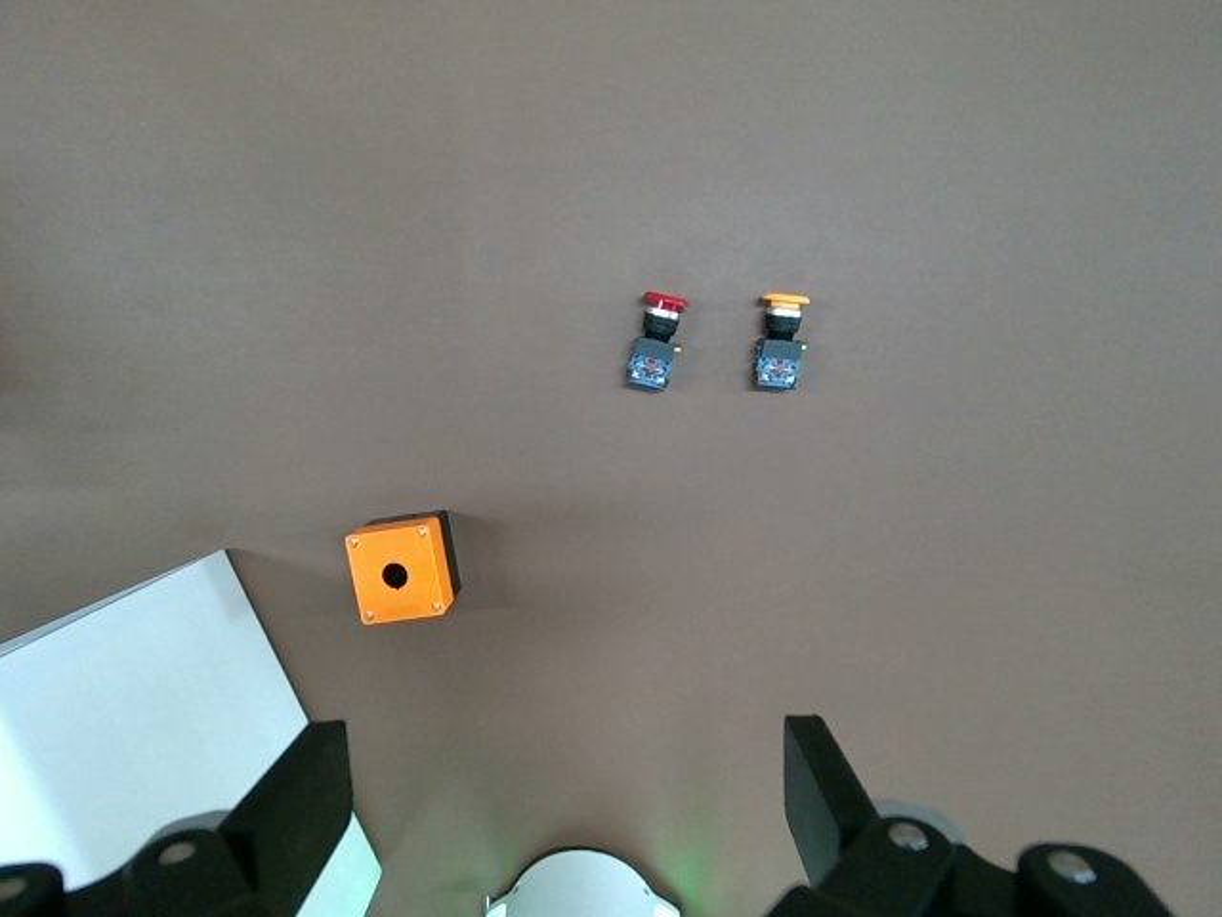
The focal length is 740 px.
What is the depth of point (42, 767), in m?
0.417
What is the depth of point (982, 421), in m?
0.638
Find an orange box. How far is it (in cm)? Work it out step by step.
Location: (401, 554)
Edge pixels: (395, 518), (411, 618)
Apparent span = √((411 - 395)² + (618 - 518)²) = 101 px
Real span ≈ 8.4 cm
Depth = focal length × real span / apparent span = 740 × 8.4 / 101 = 61.5 cm
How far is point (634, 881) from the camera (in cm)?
69.8
